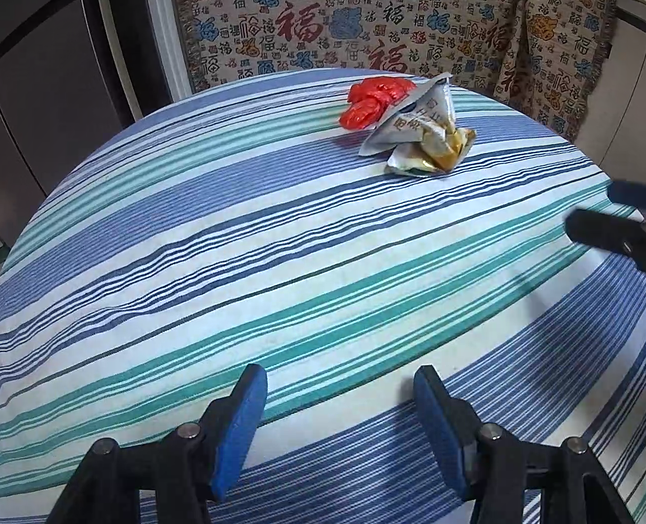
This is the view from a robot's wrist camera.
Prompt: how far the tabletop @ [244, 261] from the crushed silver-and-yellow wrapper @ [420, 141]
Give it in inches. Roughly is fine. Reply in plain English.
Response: Best guess: 6 inches.

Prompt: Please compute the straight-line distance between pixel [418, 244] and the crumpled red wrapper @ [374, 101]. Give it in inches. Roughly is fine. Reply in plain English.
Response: Somewhere around 6 inches.

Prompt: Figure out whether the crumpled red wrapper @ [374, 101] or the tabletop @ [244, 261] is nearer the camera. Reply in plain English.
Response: Going with the tabletop.

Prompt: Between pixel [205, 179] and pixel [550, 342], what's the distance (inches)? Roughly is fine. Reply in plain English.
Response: It comes to 10 inches.

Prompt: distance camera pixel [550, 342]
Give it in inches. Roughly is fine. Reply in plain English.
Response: It's roughly 5 inches from the lens.

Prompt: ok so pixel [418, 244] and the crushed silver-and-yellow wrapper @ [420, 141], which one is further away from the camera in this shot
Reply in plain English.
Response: My answer is the crushed silver-and-yellow wrapper @ [420, 141].

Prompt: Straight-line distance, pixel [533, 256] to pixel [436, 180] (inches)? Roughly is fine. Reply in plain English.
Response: Best guess: 3 inches.

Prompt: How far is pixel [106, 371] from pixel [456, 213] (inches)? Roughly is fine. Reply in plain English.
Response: My estimate is 9 inches.

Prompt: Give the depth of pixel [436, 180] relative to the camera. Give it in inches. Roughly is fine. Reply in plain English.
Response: Close to 8 inches.

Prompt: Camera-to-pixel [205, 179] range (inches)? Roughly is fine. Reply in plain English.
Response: That's 9 inches.

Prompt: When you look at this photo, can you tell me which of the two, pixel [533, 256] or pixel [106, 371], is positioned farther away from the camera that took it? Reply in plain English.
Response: Pixel [533, 256] is further.

